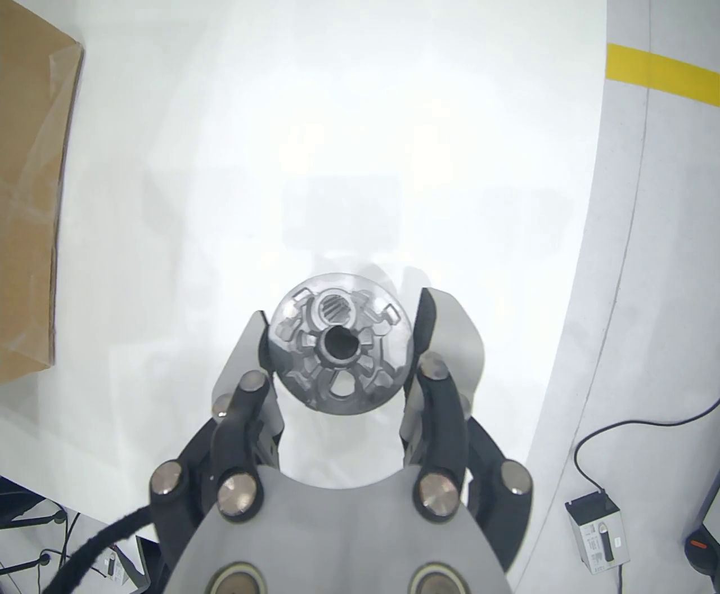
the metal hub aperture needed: 5.3 cm.
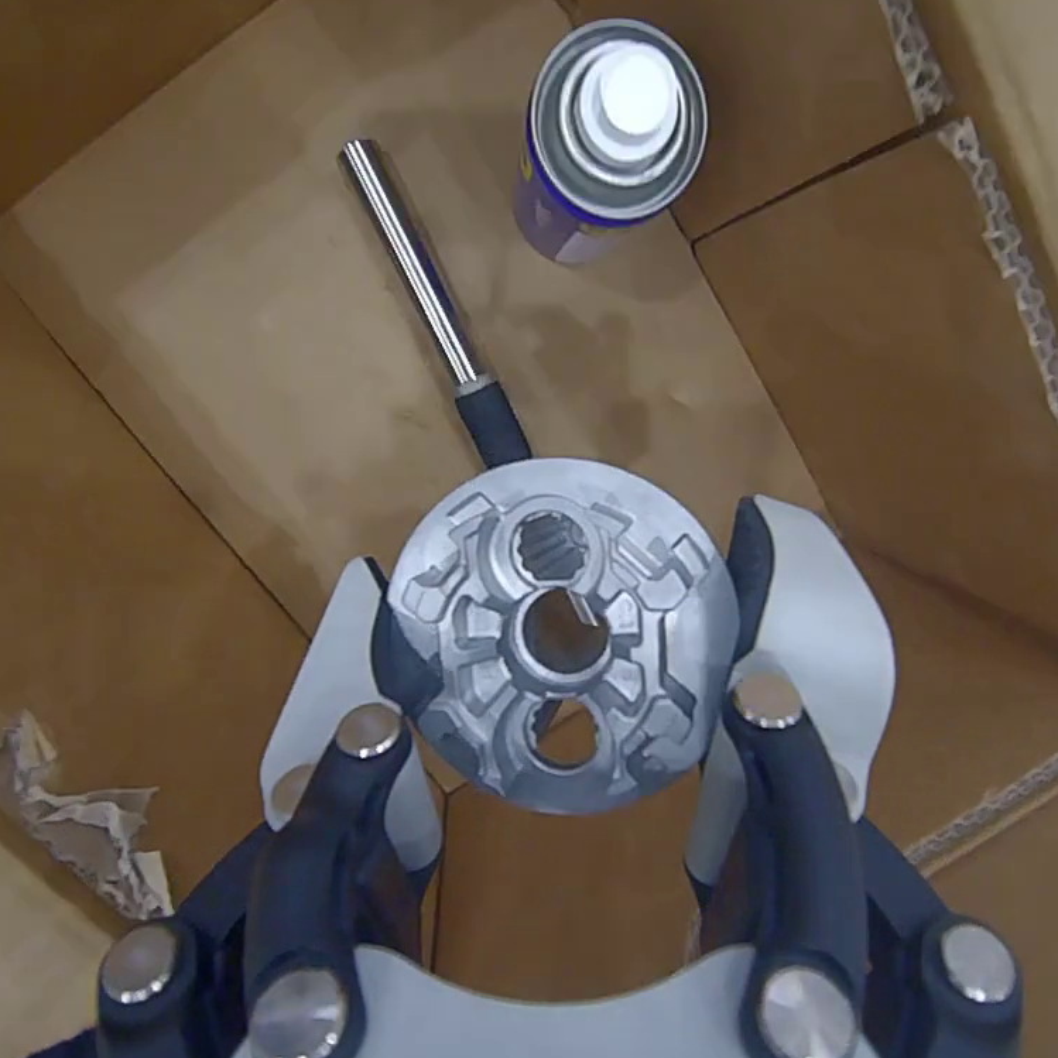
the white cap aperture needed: 2.3 cm.
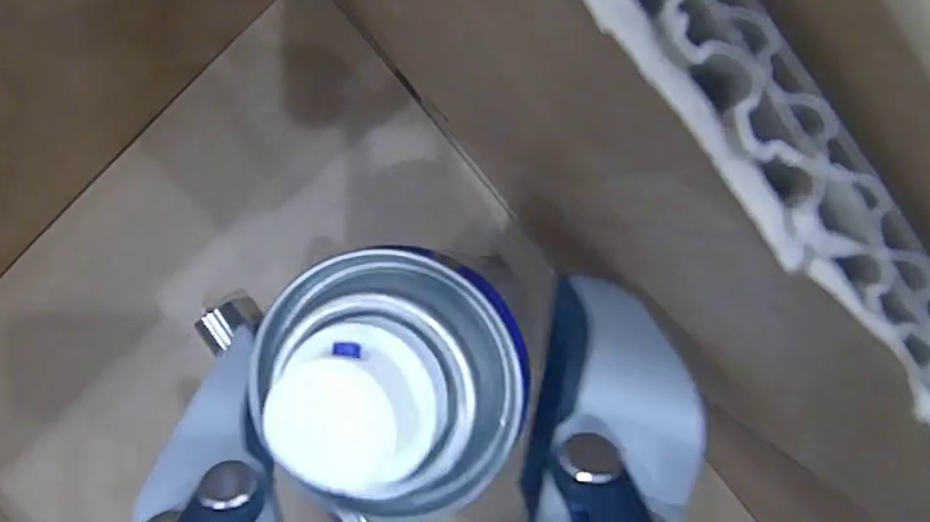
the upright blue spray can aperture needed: 4.5 cm.
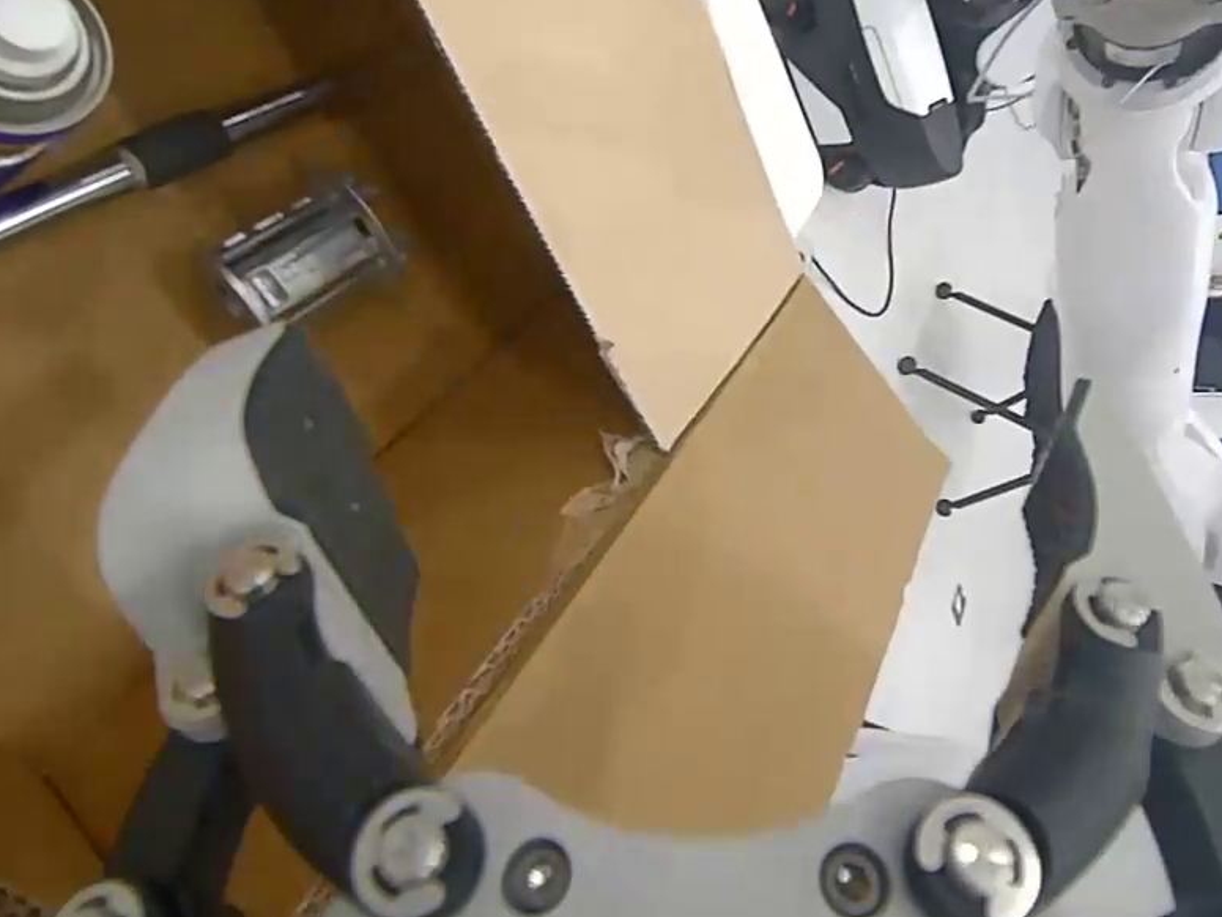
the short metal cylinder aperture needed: 3.6 cm.
